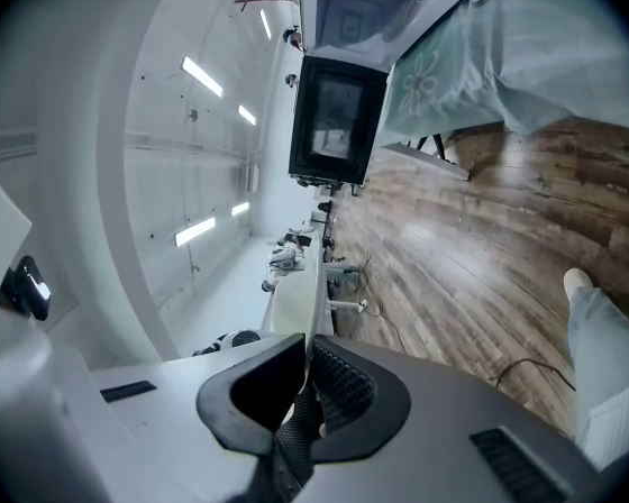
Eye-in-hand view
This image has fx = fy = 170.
1. Estimate the camera's range to the spot at 346,129. Roughly is fine. Answer in a sentence.
I'd say 0.4 m.
2. Estimate the distance between the camera and the spot at 194,303. Roughly is fine. Tell me briefly.
2.9 m or so.
3. Guess how far the spot at 408,265 is from the lens. Roughly is fine. Answer in a sentence.
It's about 1.4 m away.
4. Looking at this photo, is the spot at 286,191 farther from the camera than the spot at 361,264?
yes
5. What distance is the spot at 428,127 from the camera at? Roughly is fine. Answer in a sentence.
I'd estimate 0.3 m.
